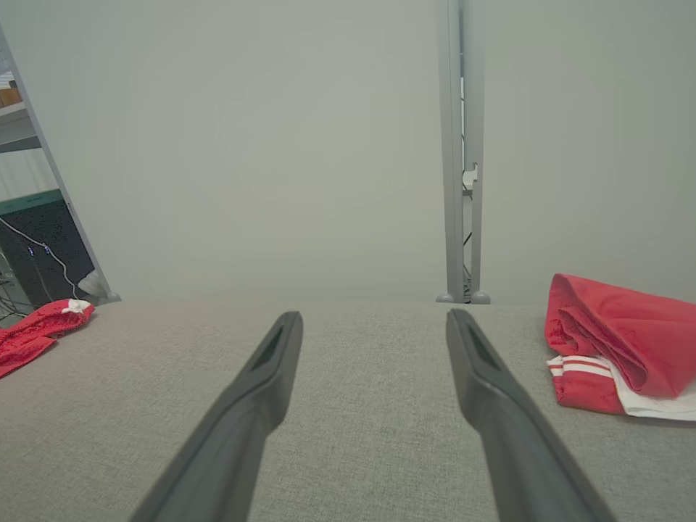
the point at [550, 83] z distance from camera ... 0.57m.
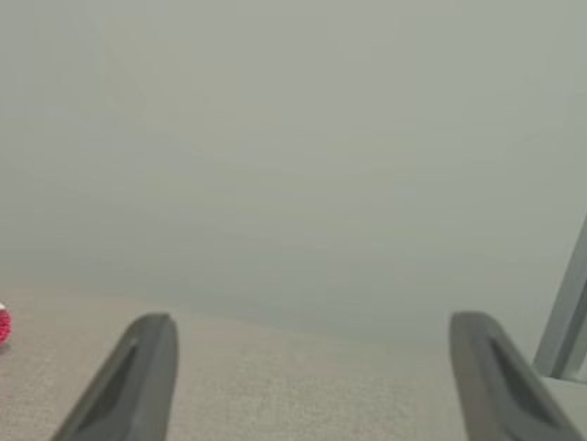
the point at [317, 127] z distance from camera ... 0.75m.
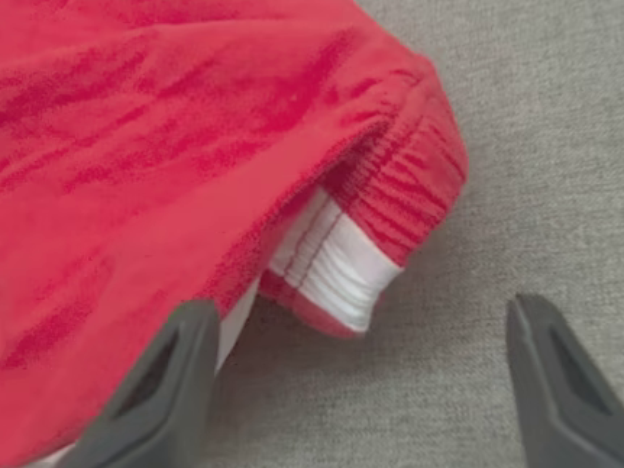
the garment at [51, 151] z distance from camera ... 0.18m.
